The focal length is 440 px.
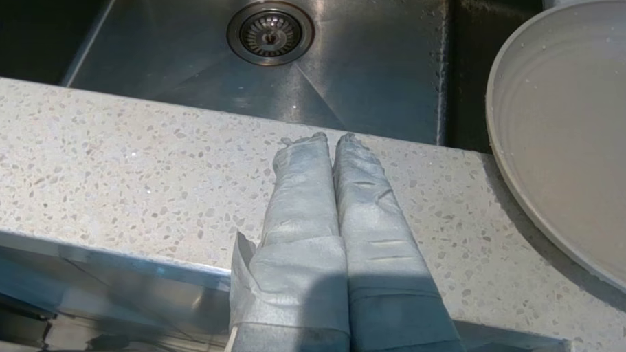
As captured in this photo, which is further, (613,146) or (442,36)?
(442,36)

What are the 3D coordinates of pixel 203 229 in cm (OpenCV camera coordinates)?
(-5.9, 2.9, 23.4)

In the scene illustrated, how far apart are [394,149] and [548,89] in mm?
98

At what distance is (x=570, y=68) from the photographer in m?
0.275

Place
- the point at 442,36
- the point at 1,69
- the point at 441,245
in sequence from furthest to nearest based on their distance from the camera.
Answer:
the point at 442,36 → the point at 1,69 → the point at 441,245

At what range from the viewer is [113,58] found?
1.866 feet

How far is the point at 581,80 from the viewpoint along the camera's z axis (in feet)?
0.895

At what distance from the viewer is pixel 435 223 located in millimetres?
240

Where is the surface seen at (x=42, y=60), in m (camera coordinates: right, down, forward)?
(-0.318, -0.136, 0.498)

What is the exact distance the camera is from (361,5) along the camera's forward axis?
0.619 meters

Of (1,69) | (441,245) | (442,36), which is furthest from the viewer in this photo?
(442,36)

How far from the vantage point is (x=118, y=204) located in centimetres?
23.8

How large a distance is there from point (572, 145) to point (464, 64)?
0.275 m

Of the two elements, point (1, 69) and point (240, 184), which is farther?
point (1, 69)

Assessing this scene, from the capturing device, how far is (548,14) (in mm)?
269

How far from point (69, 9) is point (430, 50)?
0.460 metres

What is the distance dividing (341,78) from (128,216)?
0.386 meters

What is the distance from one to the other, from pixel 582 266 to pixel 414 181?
0.305ft

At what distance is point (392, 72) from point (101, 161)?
408 millimetres

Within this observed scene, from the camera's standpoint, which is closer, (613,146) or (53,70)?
(613,146)

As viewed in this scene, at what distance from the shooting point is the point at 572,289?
0.226m

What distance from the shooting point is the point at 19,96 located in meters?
0.267

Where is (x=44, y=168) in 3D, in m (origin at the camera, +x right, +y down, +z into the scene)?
(-0.156, -0.004, 0.247)
